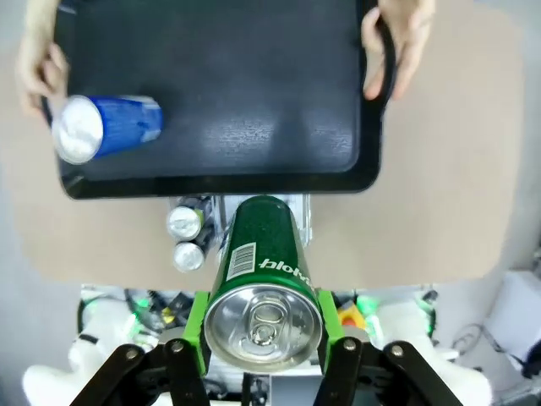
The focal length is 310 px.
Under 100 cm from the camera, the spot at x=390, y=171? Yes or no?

yes

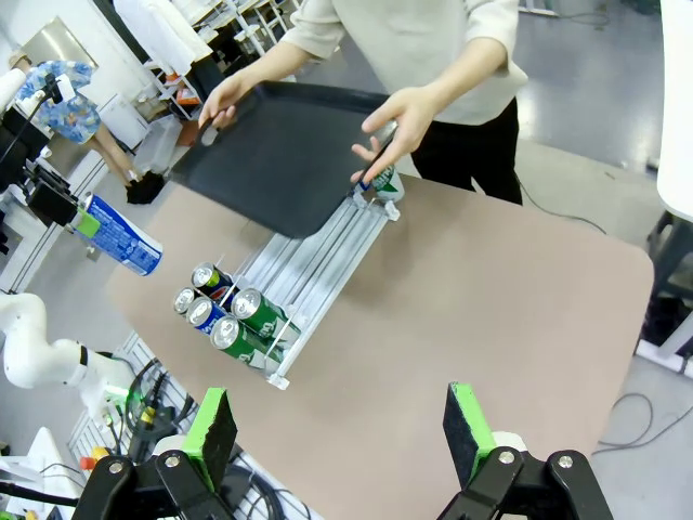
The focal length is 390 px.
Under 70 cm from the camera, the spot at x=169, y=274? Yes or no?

no

